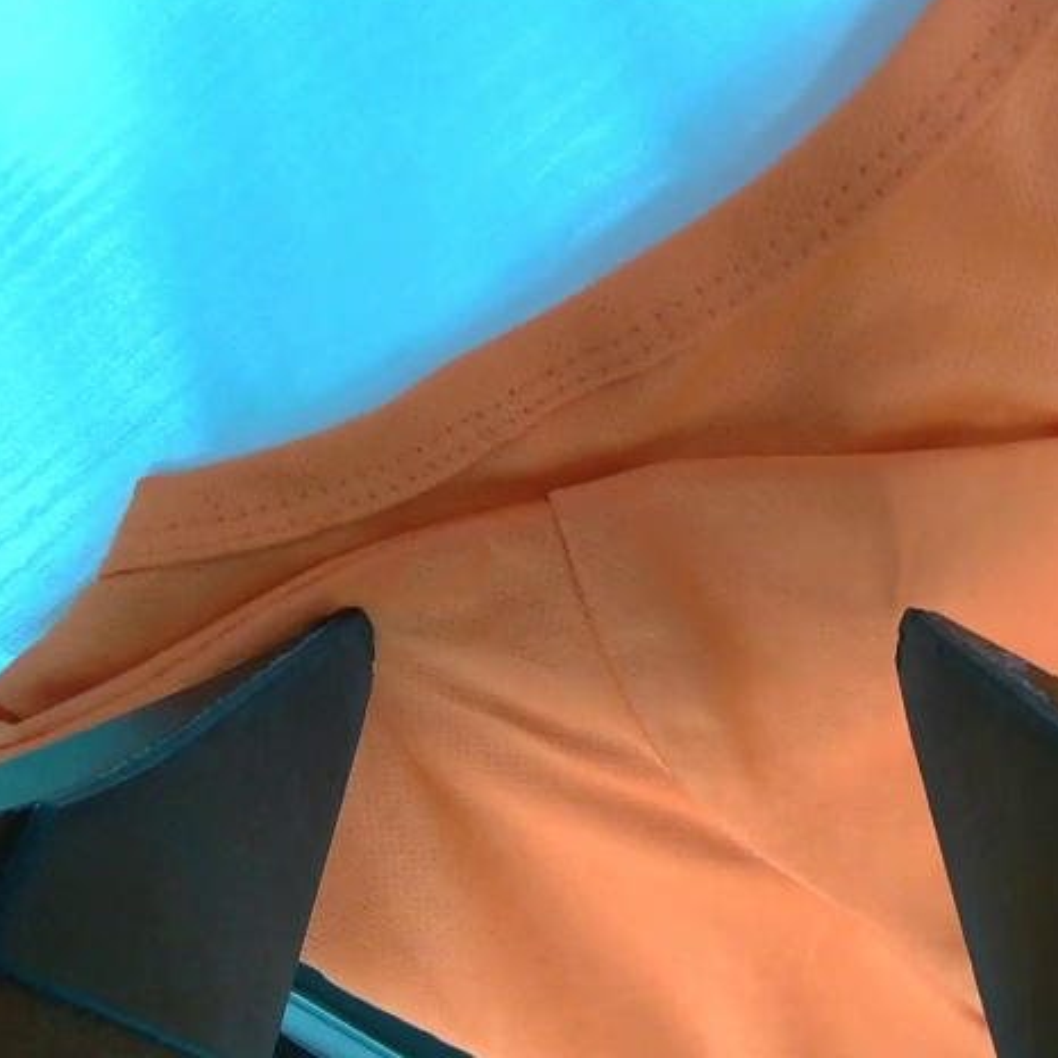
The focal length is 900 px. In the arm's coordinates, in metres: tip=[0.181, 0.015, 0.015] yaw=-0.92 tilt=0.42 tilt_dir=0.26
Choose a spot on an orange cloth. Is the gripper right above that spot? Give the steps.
Orange cloth: pixel (1006, 364)
Spot straight below the gripper: (612, 629)
Error right in the picture ≈ 0.064 m
Error up in the picture ≈ 0.042 m
Picture right, in the arm's axes = (cos(yaw), sin(yaw)) = (cos(-0.92), sin(-0.92)) = (0.606, -0.796)
Picture up, in the arm's axes = (-sin(yaw), cos(yaw)) = (0.796, 0.606)
Move = error right × picture right + error up × picture up = 0.064 × (0.606, -0.796) + 0.042 × (0.796, 0.606) = (0.072, -0.025) m
New position = tip + move = (0.181, 0.015) + (0.072, -0.025) = (0.253, -0.010) m
Distance to move = √(0.072² + (-0.025)²) = 0.076 m
Lined up (within 0.02 m)? 0.076 ≥ 0.02, so no
